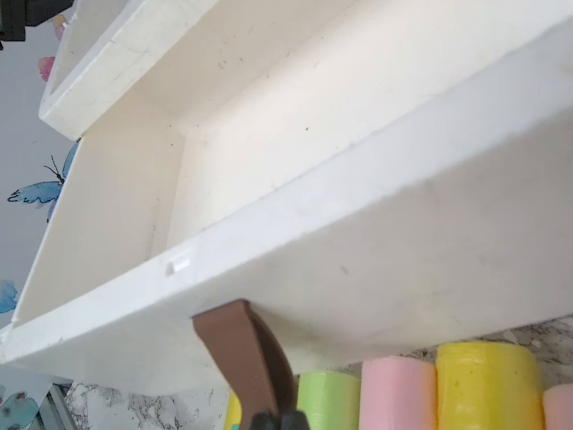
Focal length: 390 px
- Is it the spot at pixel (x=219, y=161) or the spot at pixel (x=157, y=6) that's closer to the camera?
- The spot at pixel (x=157, y=6).
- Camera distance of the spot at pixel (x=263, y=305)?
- 9.7 cm.
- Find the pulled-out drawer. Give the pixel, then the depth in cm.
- (x=429, y=256), 8.0 cm
